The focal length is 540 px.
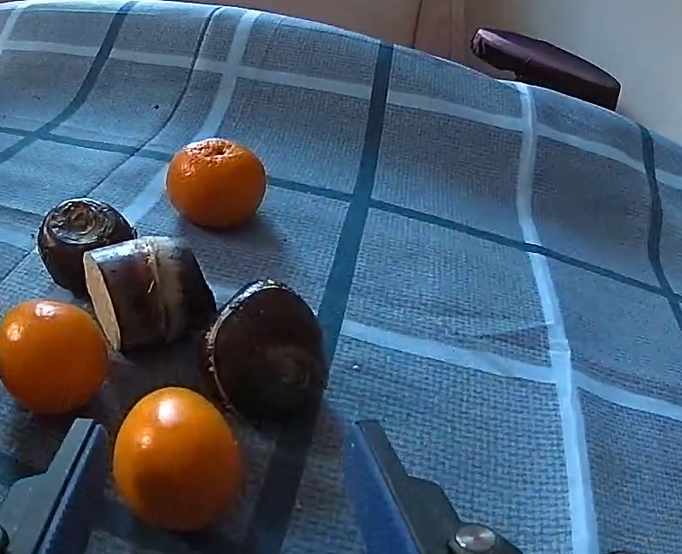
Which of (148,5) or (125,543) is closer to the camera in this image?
(125,543)

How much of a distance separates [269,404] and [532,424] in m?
0.103

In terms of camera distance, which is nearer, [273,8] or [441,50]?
[273,8]

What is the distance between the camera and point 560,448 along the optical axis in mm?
184

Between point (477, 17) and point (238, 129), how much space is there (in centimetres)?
239.8

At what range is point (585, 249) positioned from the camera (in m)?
0.314

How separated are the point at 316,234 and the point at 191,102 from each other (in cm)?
15.7

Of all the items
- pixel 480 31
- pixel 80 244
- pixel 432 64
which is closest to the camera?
pixel 80 244

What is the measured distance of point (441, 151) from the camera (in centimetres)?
34.5

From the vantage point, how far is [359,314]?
0.731 ft

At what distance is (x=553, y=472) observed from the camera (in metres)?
0.176

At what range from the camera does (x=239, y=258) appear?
9.31 inches

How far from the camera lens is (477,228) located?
0.992 ft

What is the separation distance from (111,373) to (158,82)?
10.11 inches

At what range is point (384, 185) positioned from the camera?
0.318m

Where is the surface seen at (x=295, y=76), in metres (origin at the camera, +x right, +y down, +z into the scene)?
(-0.028, -0.139, 0.355)

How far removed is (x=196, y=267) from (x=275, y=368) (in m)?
0.044

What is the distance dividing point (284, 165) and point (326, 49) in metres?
0.108

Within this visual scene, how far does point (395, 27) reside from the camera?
83.61 inches

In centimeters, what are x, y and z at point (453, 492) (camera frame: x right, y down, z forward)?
(3.9, 6.8, 16.3)

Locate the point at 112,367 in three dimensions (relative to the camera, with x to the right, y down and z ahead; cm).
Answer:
(-7.8, 3.2, 17.2)

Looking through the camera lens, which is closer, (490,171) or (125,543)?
(125,543)

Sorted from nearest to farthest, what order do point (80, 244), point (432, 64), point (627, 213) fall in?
point (80, 244) < point (627, 213) < point (432, 64)
